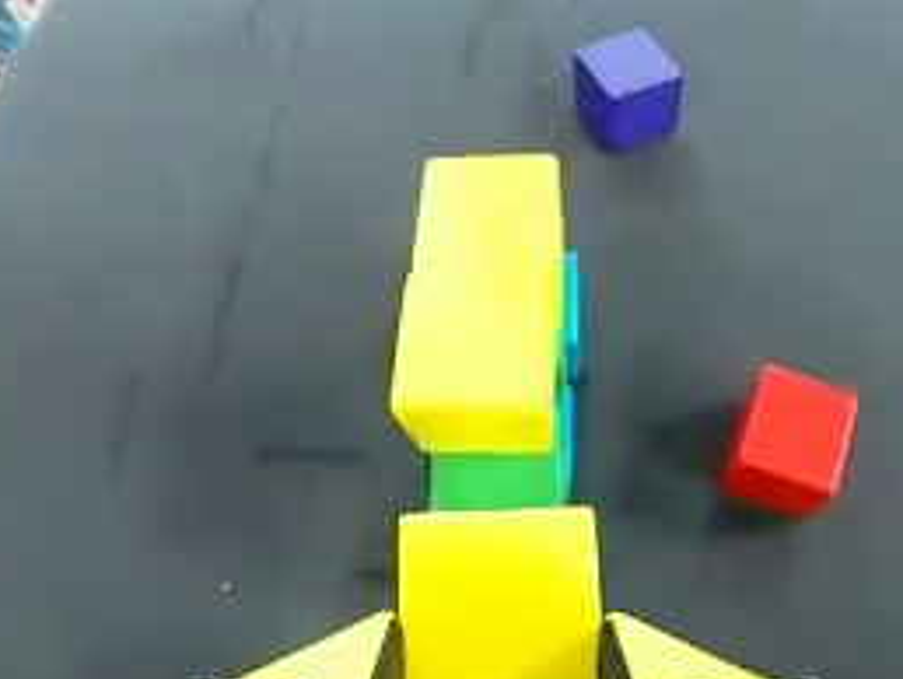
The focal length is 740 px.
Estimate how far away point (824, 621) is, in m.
0.196
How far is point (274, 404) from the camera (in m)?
0.247
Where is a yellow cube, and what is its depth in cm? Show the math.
Pixel: (498, 603)
Endpoints: (400, 611), (599, 605)
Size in pixels = √((599 − 400)² + (611 − 605)²) = 199 px
Physical size ≈ 2.9 cm
Distance from the camera = focal length × physical size ÷ size in pixels = 740 × 2.9 ÷ 199 = 10.8 cm
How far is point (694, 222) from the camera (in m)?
0.258
